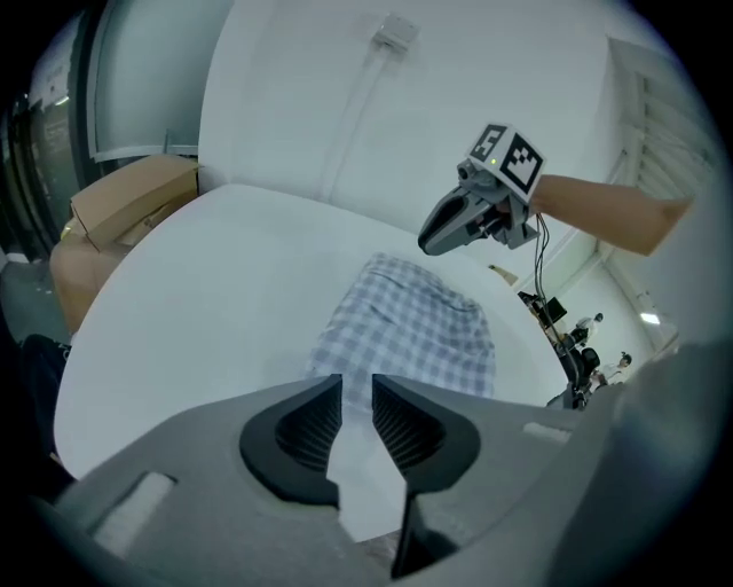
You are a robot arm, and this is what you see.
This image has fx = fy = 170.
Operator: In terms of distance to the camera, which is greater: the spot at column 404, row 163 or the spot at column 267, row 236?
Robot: The spot at column 404, row 163.
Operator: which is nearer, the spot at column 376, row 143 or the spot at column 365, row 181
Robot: The spot at column 376, row 143.
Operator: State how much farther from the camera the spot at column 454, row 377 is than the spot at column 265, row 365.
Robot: Approx. 31 mm.
